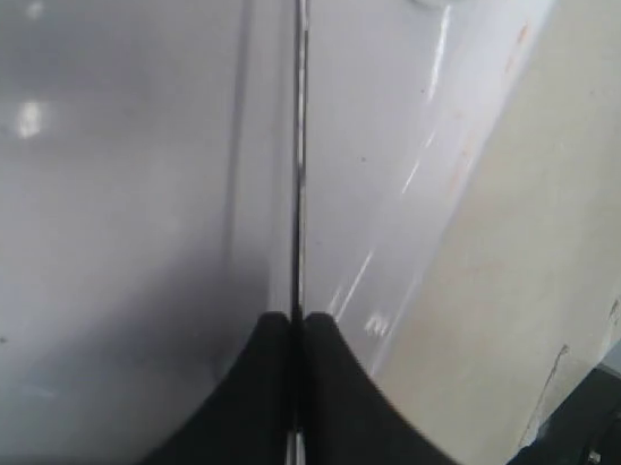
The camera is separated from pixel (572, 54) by nine inches.
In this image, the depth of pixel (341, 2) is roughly five inches.
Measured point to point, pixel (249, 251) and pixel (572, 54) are seven inches apart.
